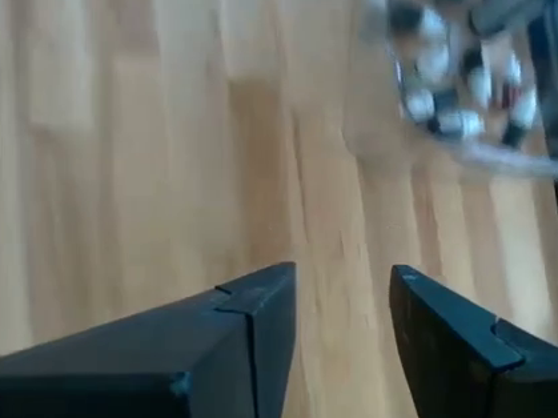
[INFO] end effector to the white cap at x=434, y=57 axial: 26.6 centimetres
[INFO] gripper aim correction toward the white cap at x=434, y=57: Right 8.9 centimetres / up 4.7 centimetres
